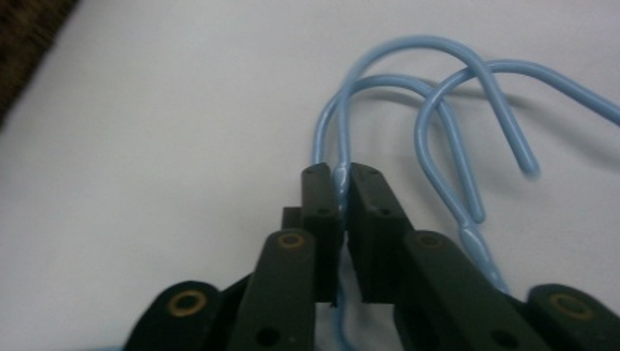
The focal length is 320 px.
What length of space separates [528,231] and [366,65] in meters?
0.082

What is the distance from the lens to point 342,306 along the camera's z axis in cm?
10.6

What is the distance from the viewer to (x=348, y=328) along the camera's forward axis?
0.346 ft

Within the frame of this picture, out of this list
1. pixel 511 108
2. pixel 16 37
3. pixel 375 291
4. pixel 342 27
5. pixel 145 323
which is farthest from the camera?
pixel 16 37

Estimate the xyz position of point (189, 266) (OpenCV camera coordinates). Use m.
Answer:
(-0.047, 0.036, 0.125)

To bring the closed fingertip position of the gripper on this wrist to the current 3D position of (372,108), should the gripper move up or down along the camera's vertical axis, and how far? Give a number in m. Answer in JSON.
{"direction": "up", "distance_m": 0.032}

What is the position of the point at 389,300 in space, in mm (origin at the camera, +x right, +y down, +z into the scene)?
(20, 31, 78)

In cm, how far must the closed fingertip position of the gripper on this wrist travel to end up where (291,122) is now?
3.6

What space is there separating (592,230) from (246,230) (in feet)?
0.373

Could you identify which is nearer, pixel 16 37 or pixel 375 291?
pixel 375 291

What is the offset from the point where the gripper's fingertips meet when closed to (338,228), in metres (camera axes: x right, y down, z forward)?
(-0.002, 0.006, -0.037)

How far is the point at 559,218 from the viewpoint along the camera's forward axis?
0.099m

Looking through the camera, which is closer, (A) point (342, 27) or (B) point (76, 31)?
(A) point (342, 27)

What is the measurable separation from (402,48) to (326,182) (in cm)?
7.1

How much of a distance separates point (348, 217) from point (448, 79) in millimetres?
50

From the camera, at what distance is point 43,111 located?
0.165 metres

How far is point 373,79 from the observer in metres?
0.116

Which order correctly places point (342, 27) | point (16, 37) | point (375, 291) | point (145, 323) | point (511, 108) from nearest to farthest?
1. point (145, 323)
2. point (375, 291)
3. point (511, 108)
4. point (342, 27)
5. point (16, 37)

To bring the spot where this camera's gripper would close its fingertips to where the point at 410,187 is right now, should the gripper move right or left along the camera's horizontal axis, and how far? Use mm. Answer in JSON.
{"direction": "right", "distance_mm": 27}

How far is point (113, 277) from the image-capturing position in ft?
0.433

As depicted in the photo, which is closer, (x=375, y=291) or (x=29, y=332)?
(x=375, y=291)

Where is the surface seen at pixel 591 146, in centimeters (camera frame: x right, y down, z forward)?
(9.1, -0.9, 10.1)

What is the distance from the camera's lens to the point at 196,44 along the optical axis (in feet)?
0.495

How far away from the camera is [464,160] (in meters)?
0.107

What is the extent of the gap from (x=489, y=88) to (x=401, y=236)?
0.067 meters

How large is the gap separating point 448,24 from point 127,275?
164 mm

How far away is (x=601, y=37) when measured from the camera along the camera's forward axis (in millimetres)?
108
